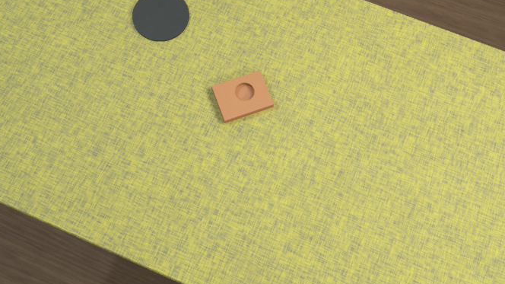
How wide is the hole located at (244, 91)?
3.2 cm

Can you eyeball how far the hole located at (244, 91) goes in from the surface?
0.8 cm

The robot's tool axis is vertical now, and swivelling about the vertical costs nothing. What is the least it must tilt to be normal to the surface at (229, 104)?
0°

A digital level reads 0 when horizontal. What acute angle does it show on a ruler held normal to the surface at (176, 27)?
90°

